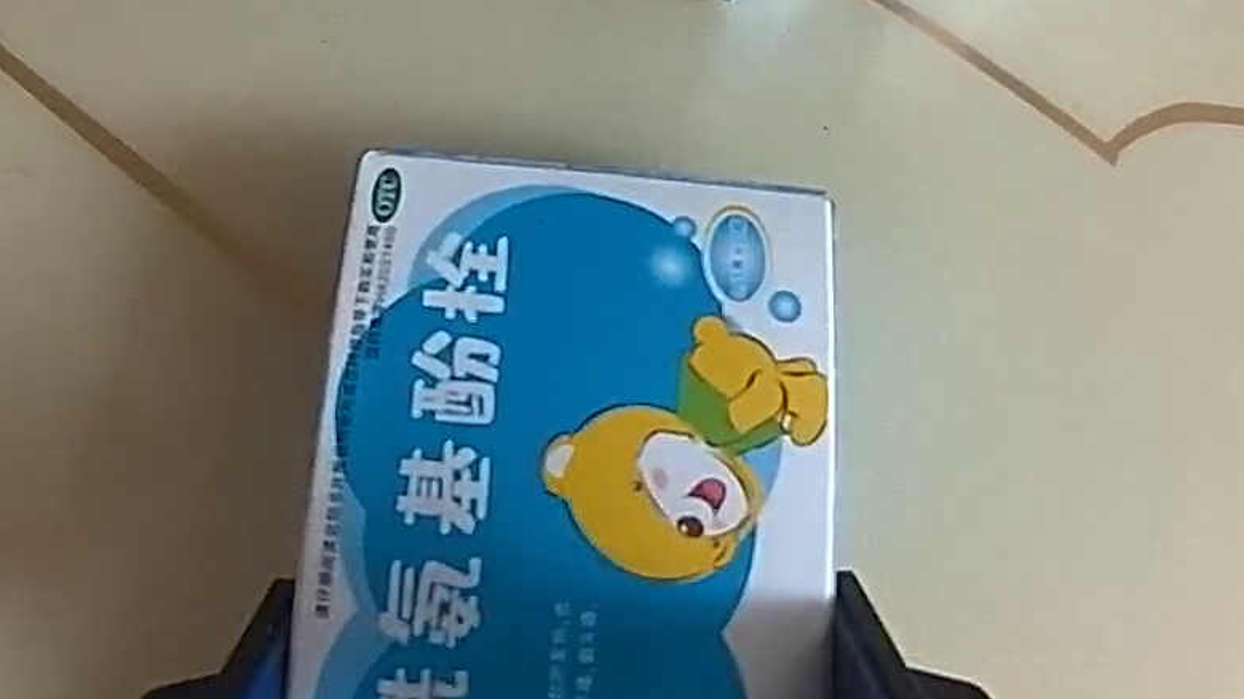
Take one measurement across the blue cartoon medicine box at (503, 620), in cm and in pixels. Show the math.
Real size ≈ 5.9 cm
Edge pixels: (297, 608), (828, 640)
Size in the image = √((828 - 297)² + (640 - 608)²) = 532 px
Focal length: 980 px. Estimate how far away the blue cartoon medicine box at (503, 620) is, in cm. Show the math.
Distance from the camera = focal length × real size / size in the image = 980 × 5.9 / 532 = 10.9 cm
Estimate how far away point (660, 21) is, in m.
0.15
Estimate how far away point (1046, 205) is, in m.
0.14
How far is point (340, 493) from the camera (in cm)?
10.6
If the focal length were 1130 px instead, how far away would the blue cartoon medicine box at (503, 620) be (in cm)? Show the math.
Distance from the camera = focal length × real size / size in the image = 1130 × 5.9 / 532 = 12.5 cm
